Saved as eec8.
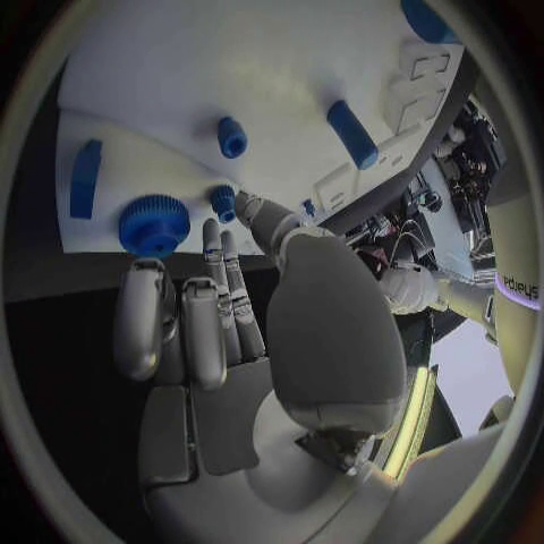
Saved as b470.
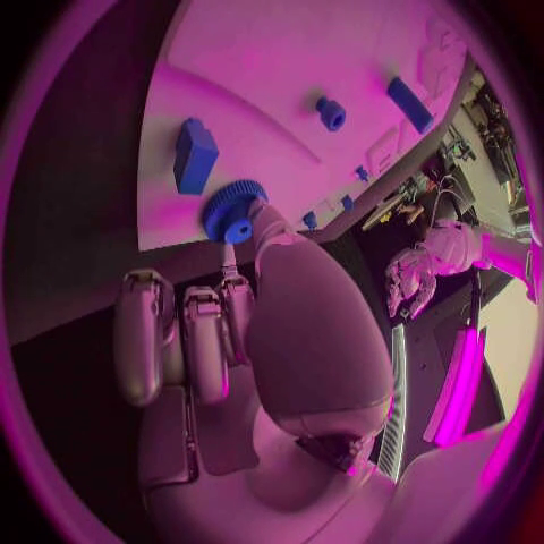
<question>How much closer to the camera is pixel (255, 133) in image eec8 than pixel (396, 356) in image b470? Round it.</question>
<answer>1.55 m</answer>
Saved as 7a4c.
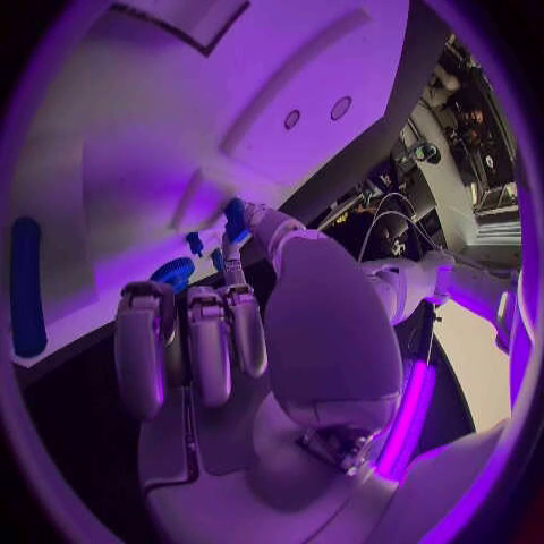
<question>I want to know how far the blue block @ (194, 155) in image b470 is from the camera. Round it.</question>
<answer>0.05 m</answer>
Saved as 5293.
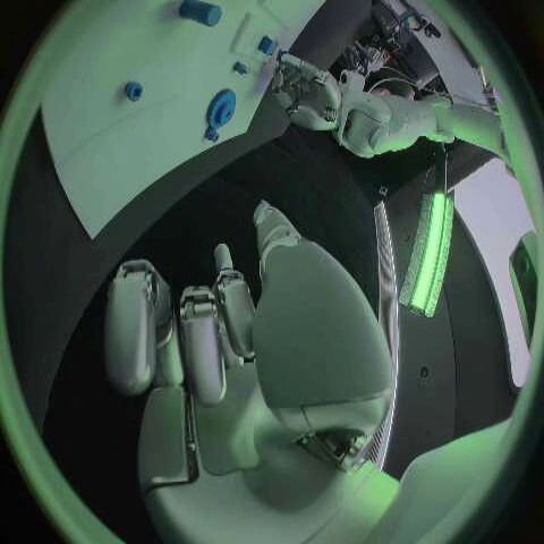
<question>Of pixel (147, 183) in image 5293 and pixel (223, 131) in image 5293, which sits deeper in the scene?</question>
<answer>Pixel (223, 131) in image 5293</answer>
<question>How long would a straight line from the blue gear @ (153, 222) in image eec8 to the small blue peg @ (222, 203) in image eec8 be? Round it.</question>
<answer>0.05 m</answer>
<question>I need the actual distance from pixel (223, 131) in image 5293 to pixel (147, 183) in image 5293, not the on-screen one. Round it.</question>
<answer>0.18 m</answer>
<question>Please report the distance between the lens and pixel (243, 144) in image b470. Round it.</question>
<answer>0.08 m</answer>
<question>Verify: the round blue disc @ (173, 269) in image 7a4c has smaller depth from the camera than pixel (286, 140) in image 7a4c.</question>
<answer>Nope</answer>
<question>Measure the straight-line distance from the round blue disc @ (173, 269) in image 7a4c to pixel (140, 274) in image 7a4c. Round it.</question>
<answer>0.04 m</answer>
